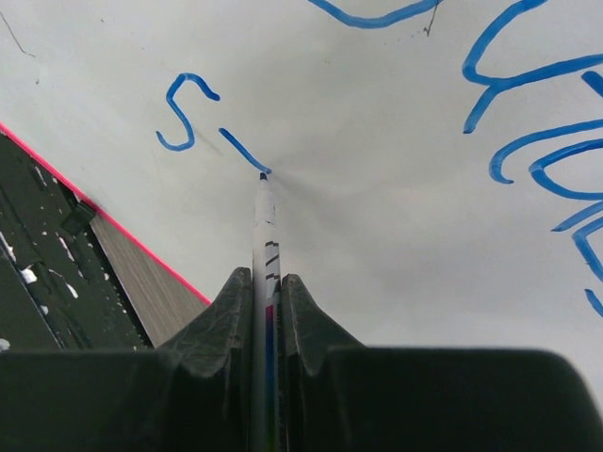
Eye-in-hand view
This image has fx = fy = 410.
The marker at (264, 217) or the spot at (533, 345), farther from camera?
the spot at (533, 345)

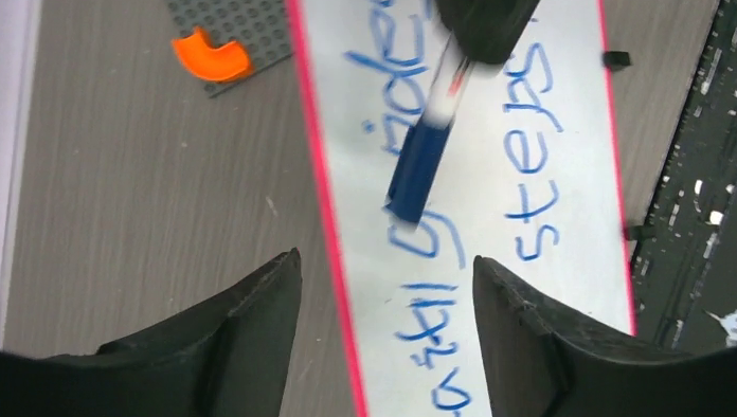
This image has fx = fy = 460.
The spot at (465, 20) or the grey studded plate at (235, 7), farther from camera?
the grey studded plate at (235, 7)

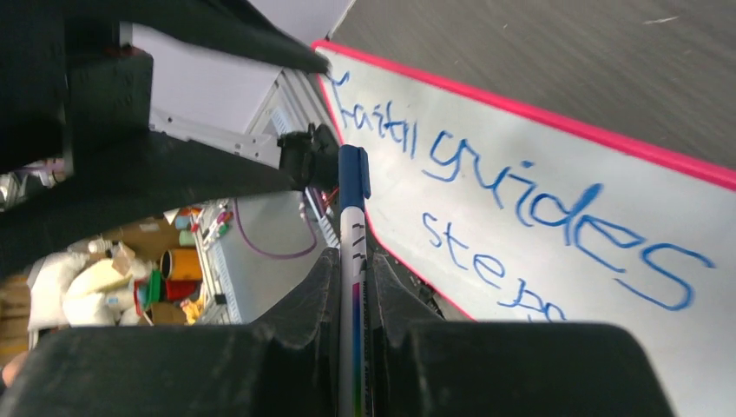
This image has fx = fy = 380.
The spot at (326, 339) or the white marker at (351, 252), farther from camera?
the white marker at (351, 252)

